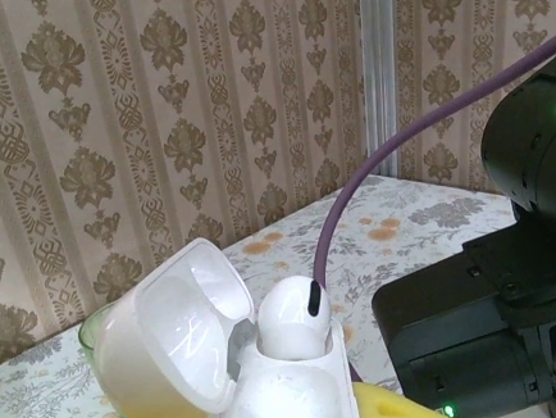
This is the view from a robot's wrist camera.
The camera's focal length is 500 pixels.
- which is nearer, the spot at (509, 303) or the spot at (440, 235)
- the spot at (509, 303)
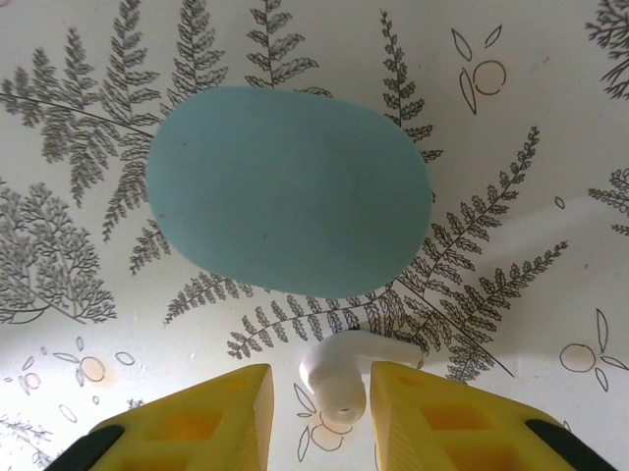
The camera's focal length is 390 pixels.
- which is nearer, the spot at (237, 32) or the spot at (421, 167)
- the spot at (421, 167)
